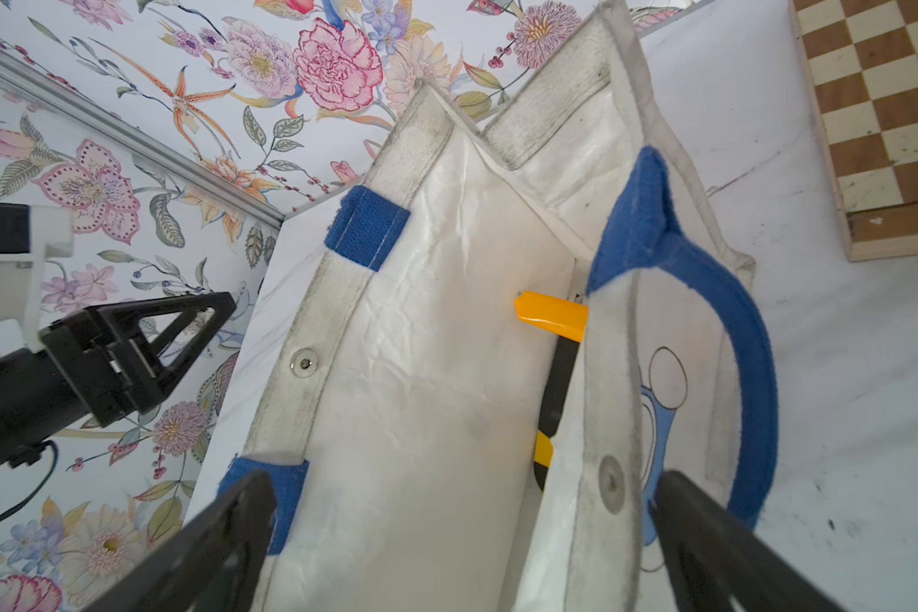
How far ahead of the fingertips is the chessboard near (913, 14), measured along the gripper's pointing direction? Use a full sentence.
Only counting the approach direction, the chessboard is forward of the fingertip plane by 25.3 cm.
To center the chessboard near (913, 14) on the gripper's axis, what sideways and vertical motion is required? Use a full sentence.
Aligning the claw with the chessboard near (913, 14) in the gripper frame takes 30.8 cm right and 11.5 cm up.
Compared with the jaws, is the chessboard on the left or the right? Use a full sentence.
With respect to the fingers, the chessboard is located on the right.
